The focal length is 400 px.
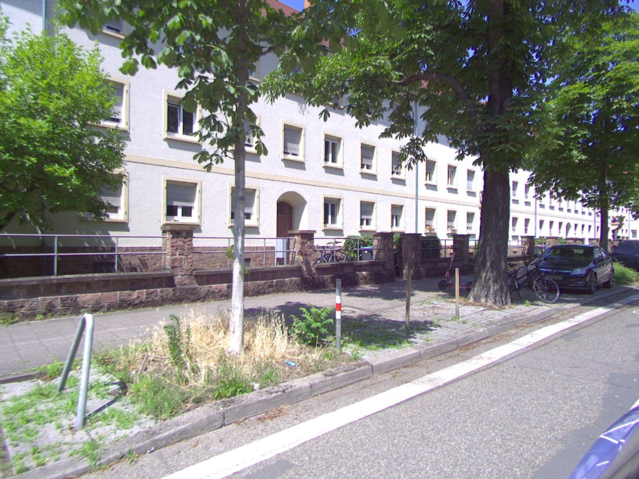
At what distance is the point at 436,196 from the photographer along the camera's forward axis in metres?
26.8

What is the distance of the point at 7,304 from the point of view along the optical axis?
20.3 ft

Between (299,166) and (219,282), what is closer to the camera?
(219,282)

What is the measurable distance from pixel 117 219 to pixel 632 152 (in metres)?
18.9

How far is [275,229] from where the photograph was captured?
17632mm

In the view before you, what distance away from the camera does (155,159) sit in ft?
45.6

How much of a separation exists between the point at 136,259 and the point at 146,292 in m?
6.31

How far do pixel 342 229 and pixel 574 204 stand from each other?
123 ft

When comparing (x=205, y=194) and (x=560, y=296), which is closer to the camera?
(x=560, y=296)

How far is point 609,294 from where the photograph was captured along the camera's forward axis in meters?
12.0

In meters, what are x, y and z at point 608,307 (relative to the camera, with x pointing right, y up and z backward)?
(6.45, -1.48, -9.57)

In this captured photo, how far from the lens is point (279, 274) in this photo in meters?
10.2

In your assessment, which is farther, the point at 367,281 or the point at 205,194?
the point at 205,194

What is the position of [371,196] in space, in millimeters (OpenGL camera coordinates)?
(2785, 2255, -22209)

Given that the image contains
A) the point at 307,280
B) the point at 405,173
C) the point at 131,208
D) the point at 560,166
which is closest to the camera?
the point at 307,280

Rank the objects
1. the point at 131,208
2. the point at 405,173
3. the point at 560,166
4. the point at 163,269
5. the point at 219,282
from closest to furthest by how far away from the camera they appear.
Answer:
the point at 163,269 → the point at 219,282 → the point at 131,208 → the point at 560,166 → the point at 405,173

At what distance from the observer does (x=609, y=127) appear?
16.5 meters

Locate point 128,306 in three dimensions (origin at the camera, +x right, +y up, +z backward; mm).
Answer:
(-3689, -1257, -7531)

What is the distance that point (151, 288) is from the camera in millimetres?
7863

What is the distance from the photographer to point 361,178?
2166cm

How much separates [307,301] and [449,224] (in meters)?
21.4

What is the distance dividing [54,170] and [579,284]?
13742 millimetres

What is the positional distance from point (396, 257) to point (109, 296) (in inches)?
417
